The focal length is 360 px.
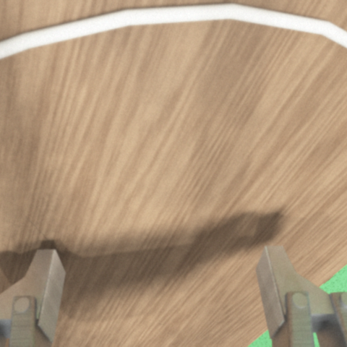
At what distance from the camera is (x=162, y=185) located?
12.1 centimetres

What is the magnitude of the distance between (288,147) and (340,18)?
4.2 centimetres

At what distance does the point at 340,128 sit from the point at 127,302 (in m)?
0.121

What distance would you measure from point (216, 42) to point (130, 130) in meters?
0.034

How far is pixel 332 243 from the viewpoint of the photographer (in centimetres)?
17.3

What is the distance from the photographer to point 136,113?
99 millimetres

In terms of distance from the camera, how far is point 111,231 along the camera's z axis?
0.132 meters

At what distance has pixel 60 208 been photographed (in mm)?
118

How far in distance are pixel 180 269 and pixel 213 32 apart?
0.107 meters

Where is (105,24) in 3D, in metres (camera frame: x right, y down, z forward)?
(-0.015, -0.032, 0.077)

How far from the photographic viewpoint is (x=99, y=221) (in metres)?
0.127

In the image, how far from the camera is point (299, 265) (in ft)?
0.597

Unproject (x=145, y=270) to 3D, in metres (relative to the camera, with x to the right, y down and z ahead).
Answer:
(-0.012, 0.042, 0.156)

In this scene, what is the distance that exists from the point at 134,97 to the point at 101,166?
2.6 cm

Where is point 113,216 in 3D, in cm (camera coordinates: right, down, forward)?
(-2.2, 1.5, 12.6)

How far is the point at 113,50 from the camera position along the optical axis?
0.085 m

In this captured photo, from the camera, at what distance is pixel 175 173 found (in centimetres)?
11.8
